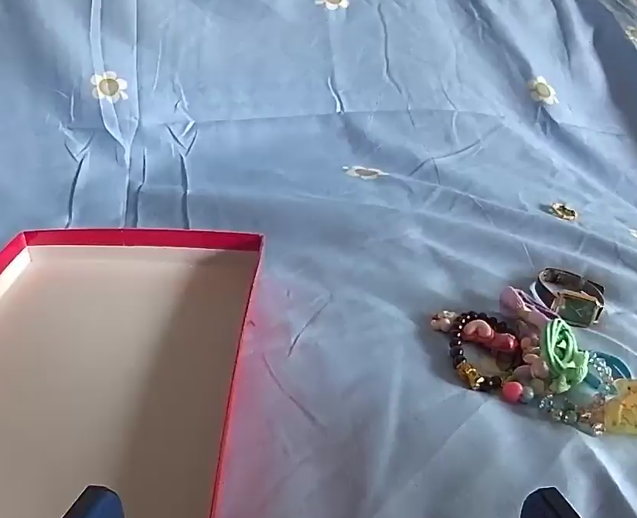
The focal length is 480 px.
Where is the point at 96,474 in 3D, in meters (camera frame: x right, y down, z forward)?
(-0.108, 0.099, 0.194)

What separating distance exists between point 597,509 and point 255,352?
209 mm

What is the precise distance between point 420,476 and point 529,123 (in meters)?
0.580

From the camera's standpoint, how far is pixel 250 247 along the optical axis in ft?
1.177

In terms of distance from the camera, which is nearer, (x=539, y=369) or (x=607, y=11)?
(x=539, y=369)

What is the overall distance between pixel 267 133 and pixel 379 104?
0.152 m

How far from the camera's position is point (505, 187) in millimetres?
529

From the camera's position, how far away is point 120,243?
1.176 feet

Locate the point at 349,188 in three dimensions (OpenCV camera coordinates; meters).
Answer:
(0.032, -0.074, 0.489)

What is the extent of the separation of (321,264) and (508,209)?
212 millimetres

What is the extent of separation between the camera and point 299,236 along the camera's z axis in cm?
41.3

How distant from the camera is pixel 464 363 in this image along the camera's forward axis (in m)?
0.264

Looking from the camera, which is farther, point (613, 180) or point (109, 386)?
point (613, 180)

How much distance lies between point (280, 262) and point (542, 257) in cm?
22.2

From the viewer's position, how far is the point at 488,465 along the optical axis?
0.198m

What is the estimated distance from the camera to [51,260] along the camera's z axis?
14.00 inches

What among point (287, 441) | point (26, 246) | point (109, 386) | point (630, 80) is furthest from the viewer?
point (630, 80)

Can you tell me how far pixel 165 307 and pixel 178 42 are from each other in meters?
0.407

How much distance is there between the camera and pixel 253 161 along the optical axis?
543 mm

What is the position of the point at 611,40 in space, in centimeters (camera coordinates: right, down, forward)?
(51.2, -42.4, 67.8)

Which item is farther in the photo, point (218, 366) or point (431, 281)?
point (431, 281)

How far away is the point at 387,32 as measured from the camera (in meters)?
0.618

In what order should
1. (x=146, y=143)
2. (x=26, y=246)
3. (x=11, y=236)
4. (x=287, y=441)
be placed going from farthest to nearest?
(x=146, y=143)
(x=11, y=236)
(x=26, y=246)
(x=287, y=441)
